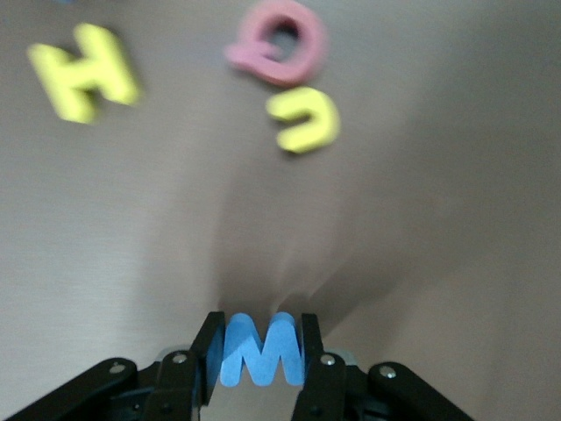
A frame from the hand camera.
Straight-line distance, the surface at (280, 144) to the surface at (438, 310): 110 mm.
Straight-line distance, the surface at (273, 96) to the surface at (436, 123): 74 mm.
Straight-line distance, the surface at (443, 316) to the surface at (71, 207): 180 mm.
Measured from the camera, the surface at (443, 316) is 163 mm away.
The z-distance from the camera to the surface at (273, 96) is 148 mm.
